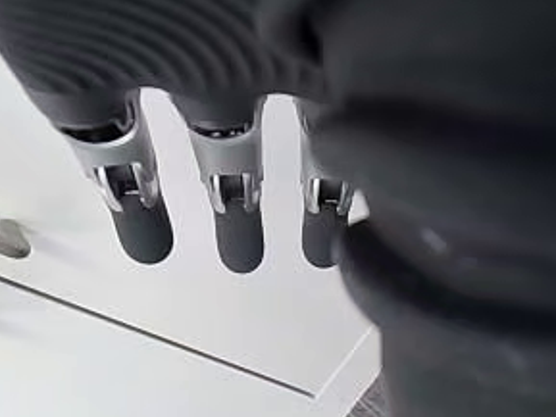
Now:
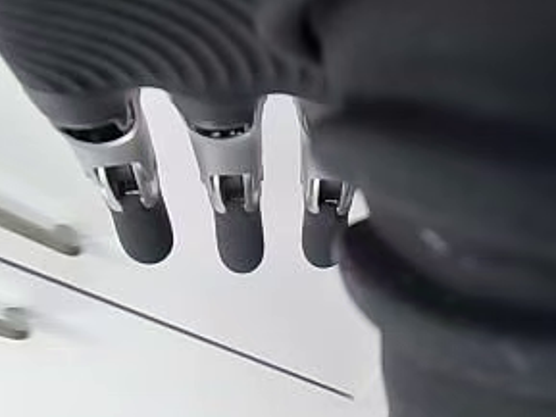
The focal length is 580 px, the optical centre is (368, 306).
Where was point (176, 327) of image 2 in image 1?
[131, 326]
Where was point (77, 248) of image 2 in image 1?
[24, 250]
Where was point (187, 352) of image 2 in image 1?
[142, 353]
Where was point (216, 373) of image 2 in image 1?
[171, 374]
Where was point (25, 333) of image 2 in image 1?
out of view
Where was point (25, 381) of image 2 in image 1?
out of view
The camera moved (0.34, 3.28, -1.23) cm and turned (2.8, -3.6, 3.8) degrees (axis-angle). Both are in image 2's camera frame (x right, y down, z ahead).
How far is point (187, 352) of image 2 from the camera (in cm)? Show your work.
In image 1: (142, 353)
Lens distortion: small
Without the rotation = (142, 353) rotated by (-2.8, 3.6, -3.8) degrees = (186, 394)
Shift in y = 394 - 352 = 42 px
Pixels from centre = 394 - 306 = 88 px
Depth = (focal length · move down - pixels from centre · move ahead) / shift = (580 · 3.28 - 88 · (-1.23)) / 42 = (1902.4 - (-108.24)) / 42 = 2010.64 / 42 = 47.9 cm
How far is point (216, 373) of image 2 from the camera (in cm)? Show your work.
In image 1: (171, 374)
Lens distortion: small
Without the rotation = (171, 374) rotated by (-2.8, 3.6, -3.8) degrees = (215, 413)
Shift in y = 413 - 373 = 40 px
Pixels from centre = 413 - 306 = 107 px
Depth = (focal length · move down - pixels from centre · move ahead) / shift = (580 · 3.28 - 107 · (-1.23)) / 40 = (1902.4 - (-131.61)) / 40 = 2034.01 / 40 = 50.9 cm
